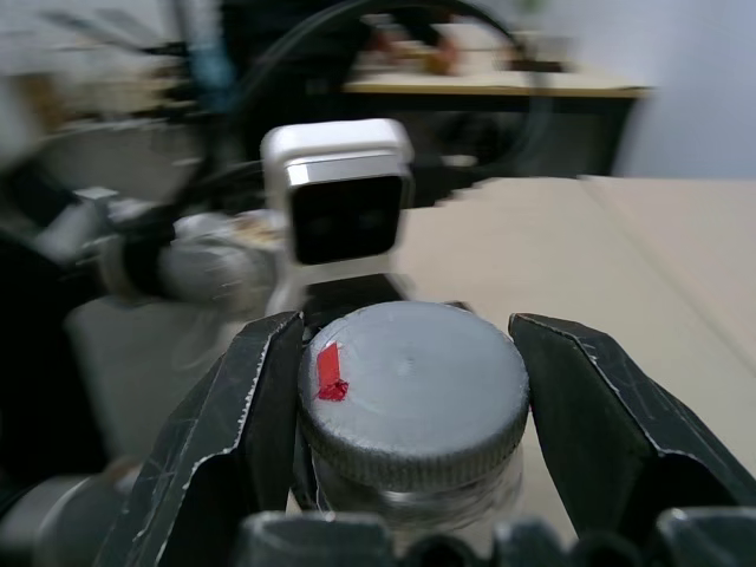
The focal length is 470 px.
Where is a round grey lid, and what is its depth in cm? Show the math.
Position in the image: (427, 410)
Endpoints: (300, 396), (527, 396)
Size in the image = 527 - 300 = 227 px
Real size ~ 4.1 cm
Depth = focal length * real size / size in the image = 470 * 4.1 / 227 = 8.5 cm
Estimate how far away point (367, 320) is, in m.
0.10
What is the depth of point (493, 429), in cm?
7.9
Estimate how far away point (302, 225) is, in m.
0.15
